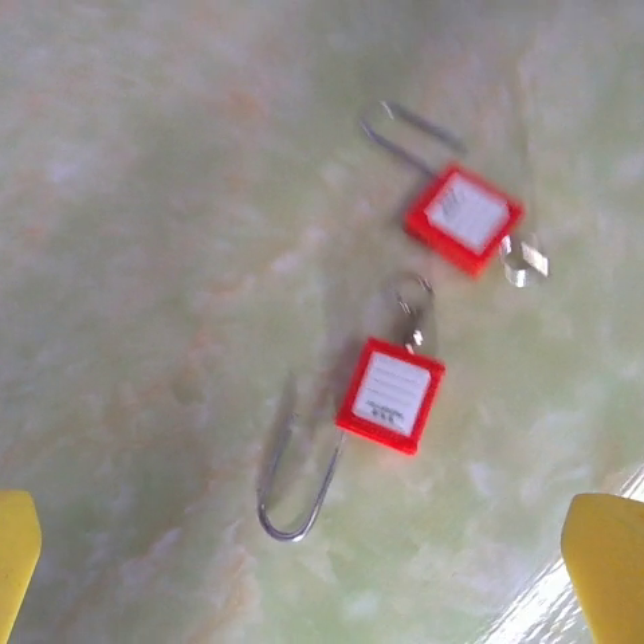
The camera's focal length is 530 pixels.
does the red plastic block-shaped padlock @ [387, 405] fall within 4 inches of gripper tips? no
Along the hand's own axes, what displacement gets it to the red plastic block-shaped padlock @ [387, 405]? right 1.6 inches, down 3.1 inches, forward 4.8 inches
